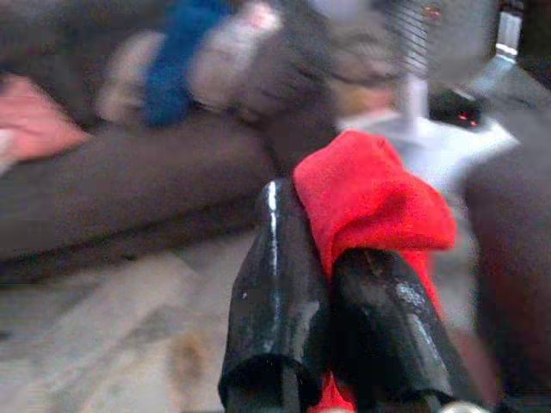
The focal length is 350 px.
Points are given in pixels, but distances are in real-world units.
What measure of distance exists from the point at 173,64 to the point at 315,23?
52.6cm

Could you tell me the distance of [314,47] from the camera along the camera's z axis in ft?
1.94

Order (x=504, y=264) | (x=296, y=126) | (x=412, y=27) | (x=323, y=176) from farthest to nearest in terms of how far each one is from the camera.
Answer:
(x=296, y=126)
(x=412, y=27)
(x=504, y=264)
(x=323, y=176)

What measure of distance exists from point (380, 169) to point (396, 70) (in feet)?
1.83

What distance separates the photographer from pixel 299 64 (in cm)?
84.0

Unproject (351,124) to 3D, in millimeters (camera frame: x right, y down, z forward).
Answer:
(201, -211, 943)

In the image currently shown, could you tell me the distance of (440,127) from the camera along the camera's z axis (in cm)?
74.1

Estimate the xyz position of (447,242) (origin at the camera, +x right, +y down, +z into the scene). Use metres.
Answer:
(0.030, 0.007, 0.062)

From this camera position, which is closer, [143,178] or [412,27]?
[412,27]

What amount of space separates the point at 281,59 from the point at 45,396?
43.46 inches

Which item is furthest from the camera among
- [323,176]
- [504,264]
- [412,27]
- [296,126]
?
[296,126]

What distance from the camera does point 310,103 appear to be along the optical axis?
892 millimetres

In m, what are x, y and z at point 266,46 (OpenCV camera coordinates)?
(-0.031, -0.429, 0.959)

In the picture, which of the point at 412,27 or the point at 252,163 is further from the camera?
the point at 252,163

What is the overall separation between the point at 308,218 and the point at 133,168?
39.54 inches

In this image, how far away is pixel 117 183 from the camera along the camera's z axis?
98.7 cm

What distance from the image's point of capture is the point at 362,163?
0.07m

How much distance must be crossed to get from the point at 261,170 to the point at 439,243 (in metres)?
0.93

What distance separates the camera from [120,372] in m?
0.95

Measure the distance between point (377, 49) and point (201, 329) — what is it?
828 mm

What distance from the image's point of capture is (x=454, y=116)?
778mm

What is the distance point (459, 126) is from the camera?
75.1 cm

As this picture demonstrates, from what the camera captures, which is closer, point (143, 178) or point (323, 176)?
point (323, 176)
